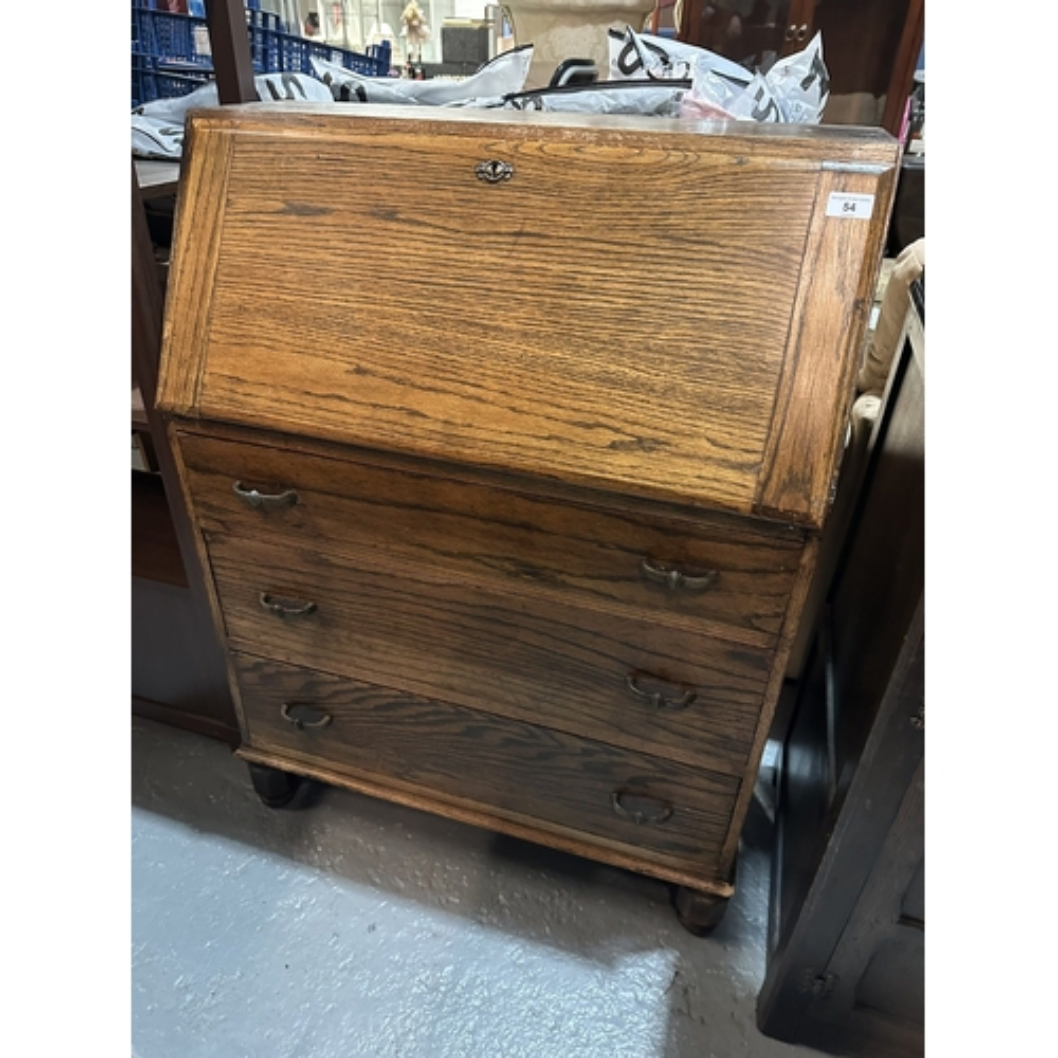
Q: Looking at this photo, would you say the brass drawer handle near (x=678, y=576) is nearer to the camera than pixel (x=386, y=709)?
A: yes
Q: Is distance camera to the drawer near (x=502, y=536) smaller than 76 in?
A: yes
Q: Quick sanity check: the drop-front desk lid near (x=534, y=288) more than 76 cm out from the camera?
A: yes
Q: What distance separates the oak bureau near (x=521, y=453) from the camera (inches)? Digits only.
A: 43.4
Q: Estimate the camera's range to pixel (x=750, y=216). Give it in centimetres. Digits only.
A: 107.5
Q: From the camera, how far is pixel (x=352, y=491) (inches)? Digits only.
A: 47.6
